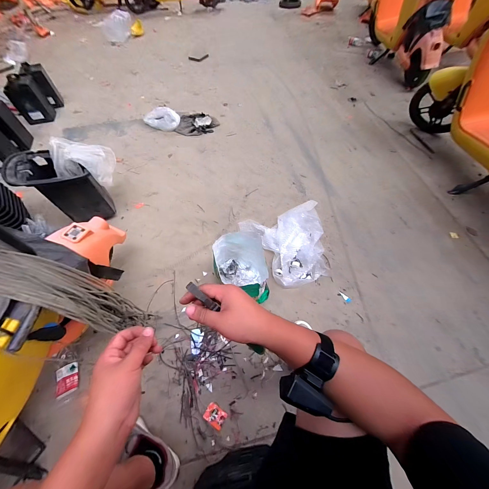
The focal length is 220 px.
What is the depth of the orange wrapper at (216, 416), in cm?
73.5
